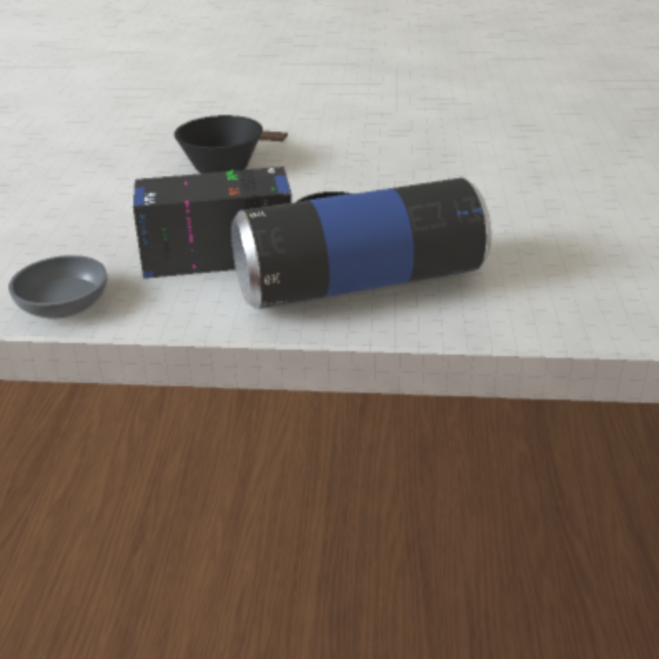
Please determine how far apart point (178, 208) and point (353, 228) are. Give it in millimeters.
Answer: 101 mm
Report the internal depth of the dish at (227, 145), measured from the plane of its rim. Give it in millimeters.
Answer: 20 mm
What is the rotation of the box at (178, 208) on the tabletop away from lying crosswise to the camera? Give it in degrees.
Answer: 9°
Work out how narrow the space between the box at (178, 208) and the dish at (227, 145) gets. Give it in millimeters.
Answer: 84 mm
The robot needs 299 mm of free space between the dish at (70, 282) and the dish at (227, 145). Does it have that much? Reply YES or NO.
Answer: NO
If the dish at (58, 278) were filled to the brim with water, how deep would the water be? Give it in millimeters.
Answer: 11 mm
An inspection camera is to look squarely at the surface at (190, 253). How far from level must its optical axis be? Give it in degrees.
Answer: 0°
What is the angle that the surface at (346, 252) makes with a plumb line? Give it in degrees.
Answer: 21°
